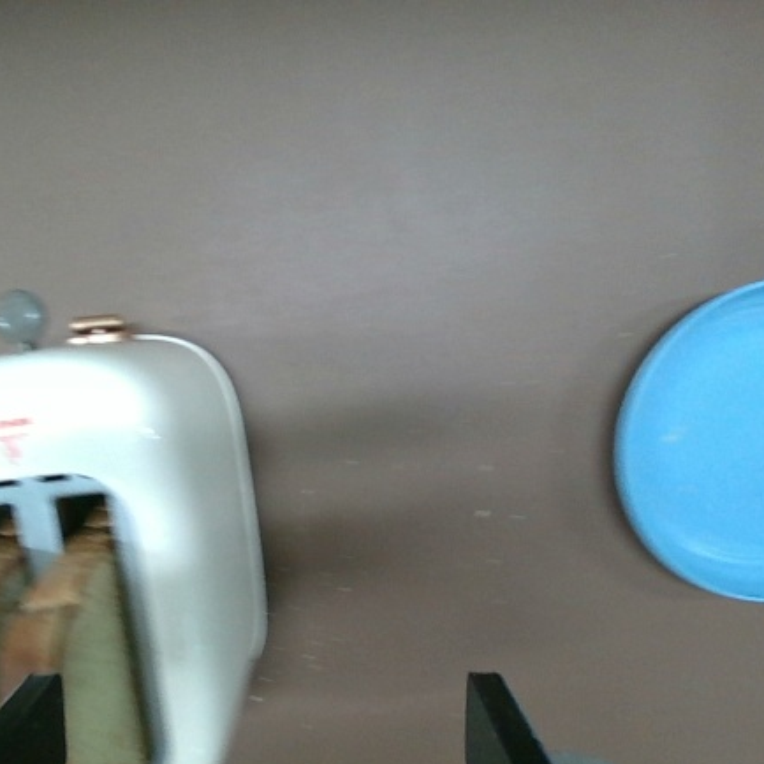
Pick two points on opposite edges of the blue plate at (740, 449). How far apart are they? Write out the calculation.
Physical size ≈ 19.0 cm
Opposite edges: (741, 289), (741, 597)
Size in pixels = 597 - 289 = 308 px
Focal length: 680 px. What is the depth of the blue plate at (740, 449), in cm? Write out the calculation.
Distance = focal length * physical size / size in pixels = 680 * 19.0 / 308 = 41.9 cm
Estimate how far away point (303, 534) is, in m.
0.446
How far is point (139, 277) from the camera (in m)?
0.425
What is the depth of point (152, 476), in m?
0.279
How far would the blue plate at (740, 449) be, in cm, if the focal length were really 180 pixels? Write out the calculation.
Distance = focal length * physical size / size in pixels = 180 * 19.0 / 308 = 11.1 cm
